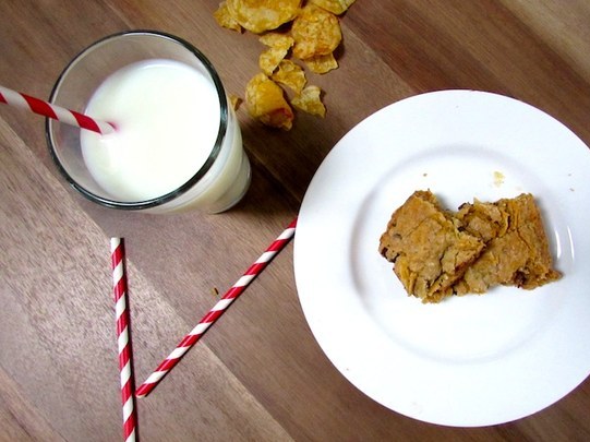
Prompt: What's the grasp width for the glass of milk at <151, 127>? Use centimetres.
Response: Approx. 9 centimetres.

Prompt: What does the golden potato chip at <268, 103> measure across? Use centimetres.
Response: Approx. 2 centimetres.

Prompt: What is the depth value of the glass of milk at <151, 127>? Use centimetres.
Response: Approx. 43 centimetres.

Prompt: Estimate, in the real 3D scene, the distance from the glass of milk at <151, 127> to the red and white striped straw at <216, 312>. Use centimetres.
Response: Approx. 12 centimetres.

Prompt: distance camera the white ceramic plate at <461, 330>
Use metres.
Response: Approx. 0.48 metres.

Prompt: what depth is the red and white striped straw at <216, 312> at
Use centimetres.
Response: Approx. 50 centimetres.

